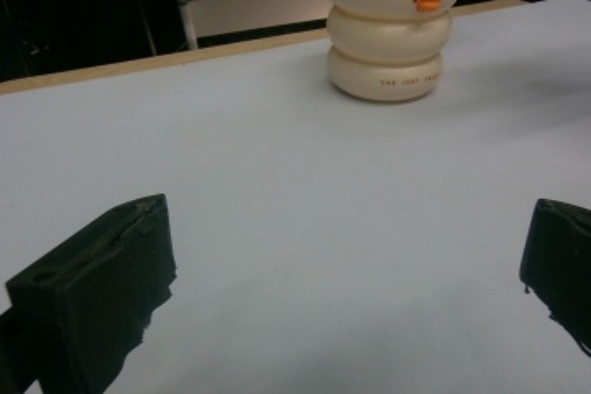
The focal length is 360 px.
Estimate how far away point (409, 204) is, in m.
0.211
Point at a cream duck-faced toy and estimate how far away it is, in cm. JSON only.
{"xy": [389, 33], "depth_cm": 26.1}
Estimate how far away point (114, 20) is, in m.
1.437
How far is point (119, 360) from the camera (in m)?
0.066
